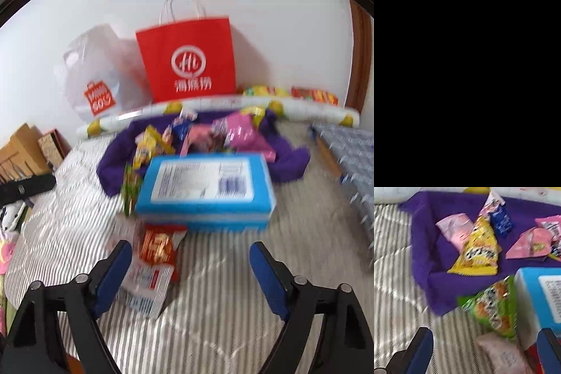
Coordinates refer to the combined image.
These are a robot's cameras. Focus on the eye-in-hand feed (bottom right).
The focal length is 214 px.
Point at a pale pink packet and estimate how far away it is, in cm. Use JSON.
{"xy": [454, 227], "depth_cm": 33.4}
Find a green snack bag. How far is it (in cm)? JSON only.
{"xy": [494, 307], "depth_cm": 23.5}
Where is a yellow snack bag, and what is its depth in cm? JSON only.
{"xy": [478, 251], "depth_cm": 27.9}
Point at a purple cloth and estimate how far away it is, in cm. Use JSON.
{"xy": [425, 244], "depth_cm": 27.5}
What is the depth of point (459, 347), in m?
0.24
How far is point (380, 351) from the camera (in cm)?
20.9
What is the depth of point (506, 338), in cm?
23.4
